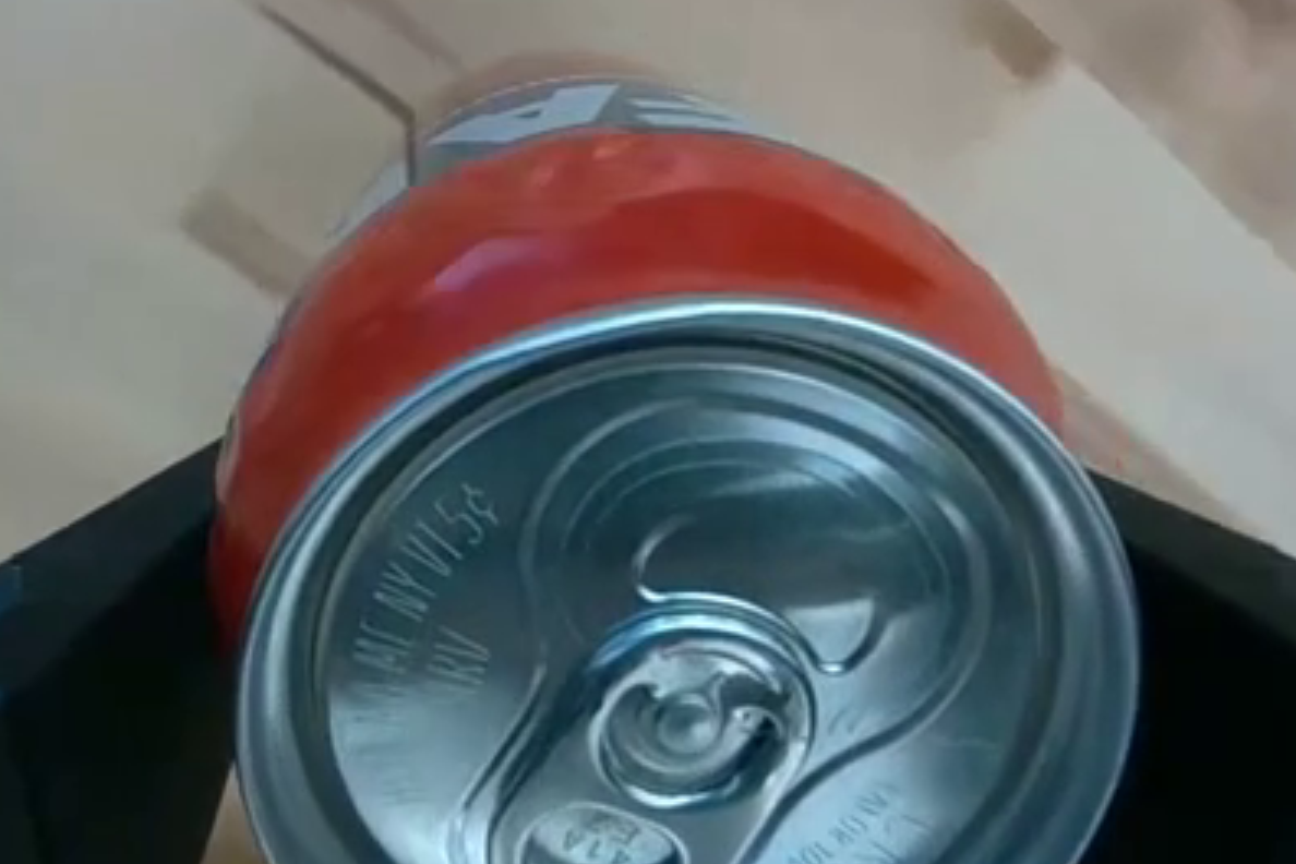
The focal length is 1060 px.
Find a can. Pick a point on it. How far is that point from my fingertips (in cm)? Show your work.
Where the fingertips would meet: at (628, 487), depth ~ 10.9 cm
Can: at (666, 531), depth ~ 7.3 cm
Forward = object depth - fingertip depth = 7.3 - 10.9 = -3.6 cm
Right of the fingertips ~ -0.1 cm
Down from the fingertips ~ -0.3 cm
Distance = sqrt(forward**2 + right**2 + down**2) = sqrt((-3.6)**2 + (-0.1)**2 + (-0.3)**2) = 3.6 cm
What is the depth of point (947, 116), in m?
0.20
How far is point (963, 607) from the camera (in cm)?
7.6
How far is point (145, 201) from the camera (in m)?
0.21
